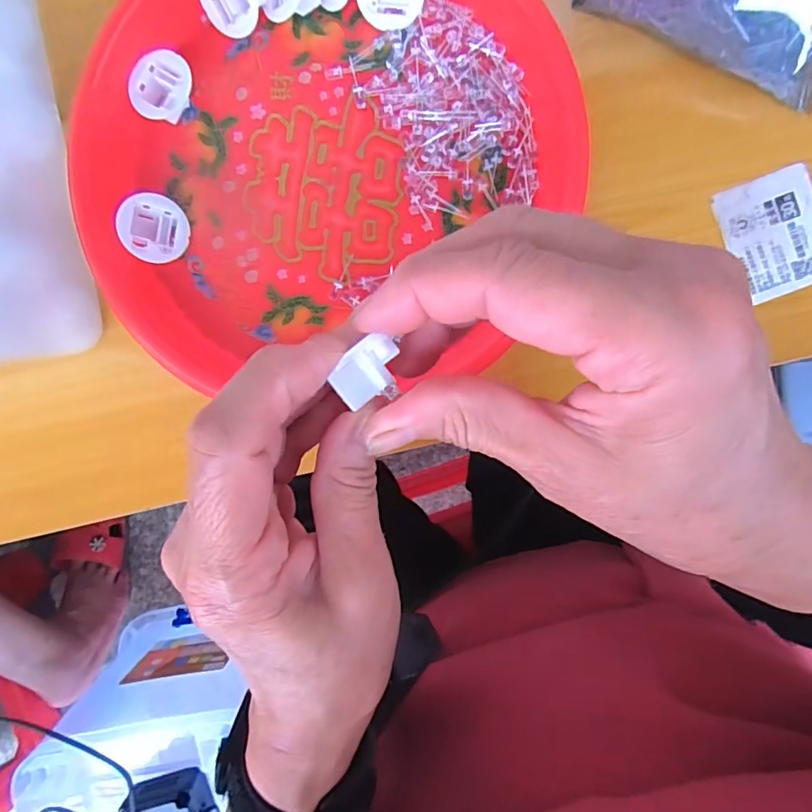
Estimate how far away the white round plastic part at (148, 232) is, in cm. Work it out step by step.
Edge pixels: (115, 228), (190, 228)
True span: about 3.8 cm
Span in the image = 190 - 115 = 75 px
Focal length: about 530 px
Distance from the camera = focal length * true span / span in the image = 530 * 3.8 / 75 = 26.9 cm
